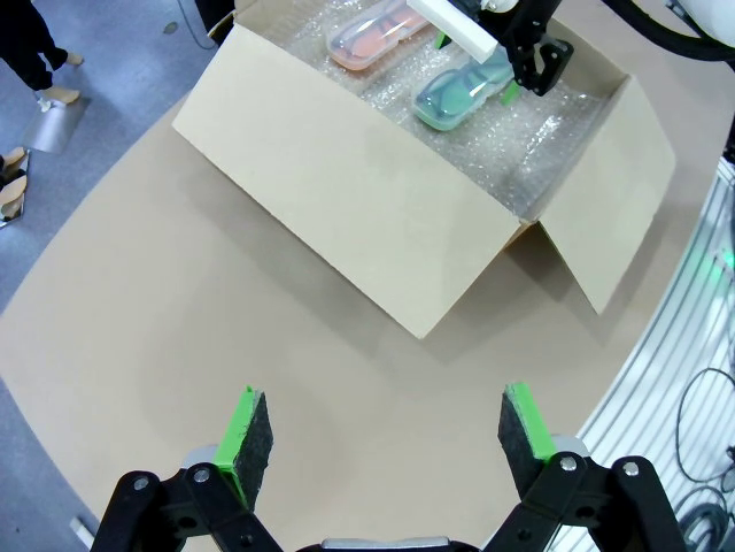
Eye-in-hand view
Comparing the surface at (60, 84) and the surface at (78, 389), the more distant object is the surface at (60, 84).
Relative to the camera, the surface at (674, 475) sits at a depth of 49.3 cm.
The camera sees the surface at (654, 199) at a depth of 36.4 cm.
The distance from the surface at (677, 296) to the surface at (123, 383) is 79.1 cm.
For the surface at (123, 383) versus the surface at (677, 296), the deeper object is the surface at (677, 296).
